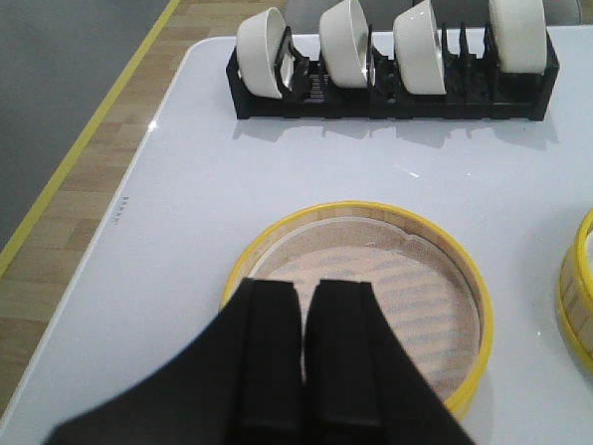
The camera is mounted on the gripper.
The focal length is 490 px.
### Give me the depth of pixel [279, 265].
0.483 meters.

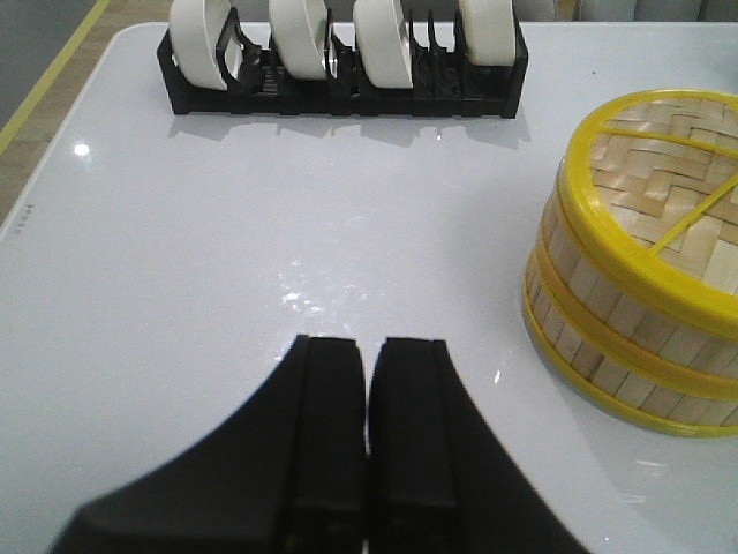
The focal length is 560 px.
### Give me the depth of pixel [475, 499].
0.074 meters.

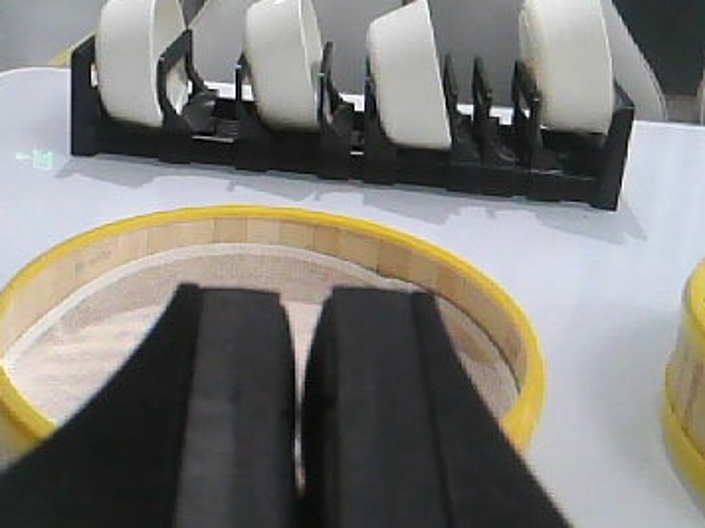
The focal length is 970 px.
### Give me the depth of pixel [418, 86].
0.679 meters.

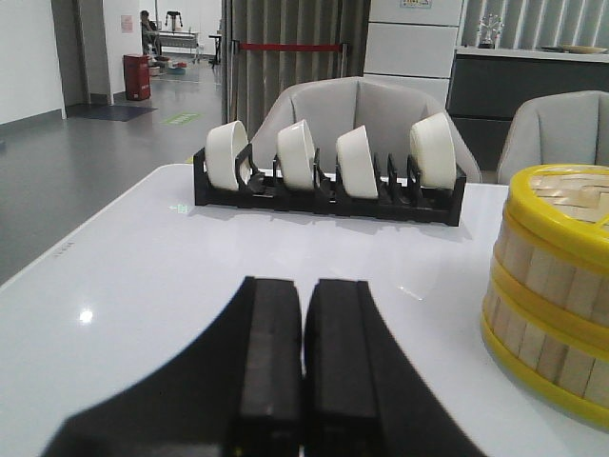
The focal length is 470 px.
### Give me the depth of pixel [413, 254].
0.606 meters.

